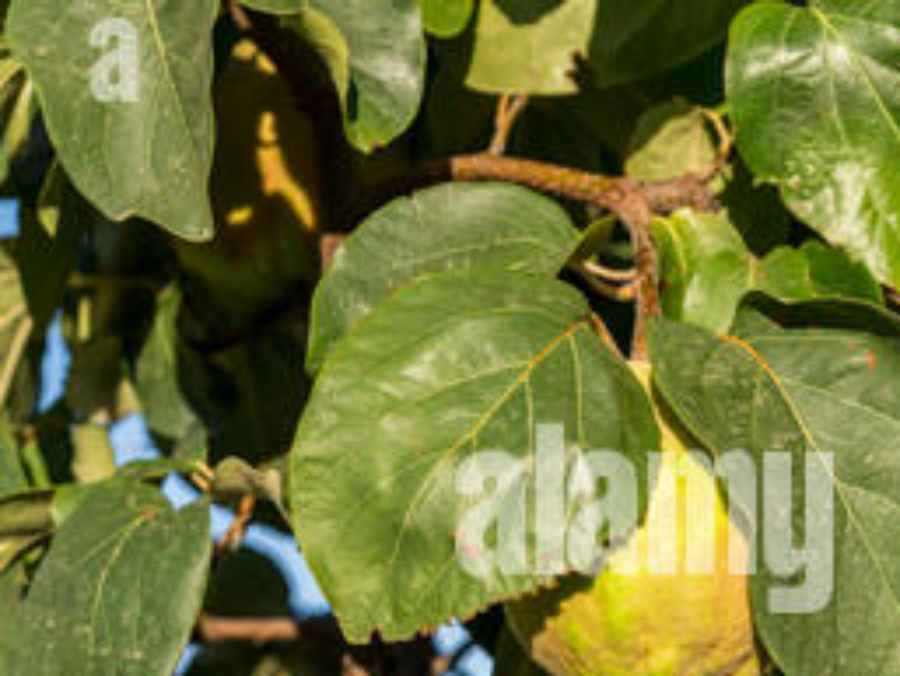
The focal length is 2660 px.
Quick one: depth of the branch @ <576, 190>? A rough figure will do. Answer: 69cm
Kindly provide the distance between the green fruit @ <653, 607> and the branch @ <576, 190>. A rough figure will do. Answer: 13cm
